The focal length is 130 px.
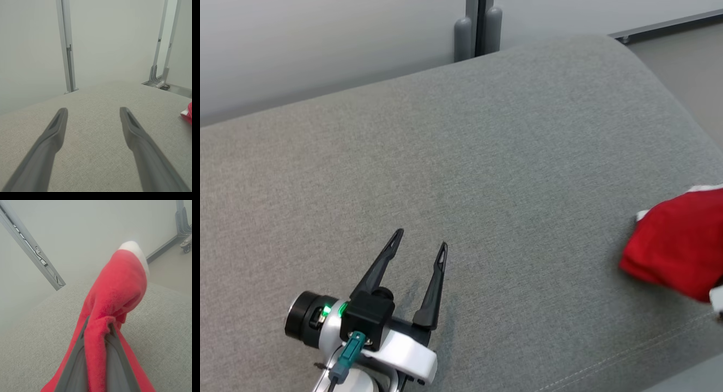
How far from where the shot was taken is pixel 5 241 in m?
0.604

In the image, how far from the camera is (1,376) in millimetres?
240

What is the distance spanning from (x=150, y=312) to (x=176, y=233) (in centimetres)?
105.1

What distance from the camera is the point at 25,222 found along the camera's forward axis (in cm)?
61.7

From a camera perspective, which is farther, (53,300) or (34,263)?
(34,263)

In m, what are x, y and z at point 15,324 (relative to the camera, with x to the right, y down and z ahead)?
(-0.255, 0.090, 0.410)

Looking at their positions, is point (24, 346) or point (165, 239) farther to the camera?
point (165, 239)

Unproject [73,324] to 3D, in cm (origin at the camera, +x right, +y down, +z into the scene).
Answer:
(-4.9, 6.1, 27.7)

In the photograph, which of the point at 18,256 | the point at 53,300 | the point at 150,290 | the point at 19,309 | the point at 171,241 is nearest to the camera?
the point at 150,290

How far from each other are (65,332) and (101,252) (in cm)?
64.9

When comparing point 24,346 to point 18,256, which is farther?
point 18,256

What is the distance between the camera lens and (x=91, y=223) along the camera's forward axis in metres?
0.734

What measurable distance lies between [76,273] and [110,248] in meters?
0.255

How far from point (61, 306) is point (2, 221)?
0.515 meters

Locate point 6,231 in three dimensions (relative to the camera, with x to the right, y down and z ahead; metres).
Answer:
(-0.397, -0.286, 0.594)

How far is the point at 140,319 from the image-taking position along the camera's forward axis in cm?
22.0

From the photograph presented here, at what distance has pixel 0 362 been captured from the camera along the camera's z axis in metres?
0.277

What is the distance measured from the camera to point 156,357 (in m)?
0.165

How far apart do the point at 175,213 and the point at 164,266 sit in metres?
0.390

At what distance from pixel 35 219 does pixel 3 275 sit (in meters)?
0.302

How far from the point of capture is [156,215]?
87.8cm

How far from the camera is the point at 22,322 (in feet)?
1.306

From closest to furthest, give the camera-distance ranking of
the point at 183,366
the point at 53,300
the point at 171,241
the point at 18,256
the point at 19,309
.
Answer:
the point at 183,366 < the point at 53,300 < the point at 18,256 < the point at 19,309 < the point at 171,241
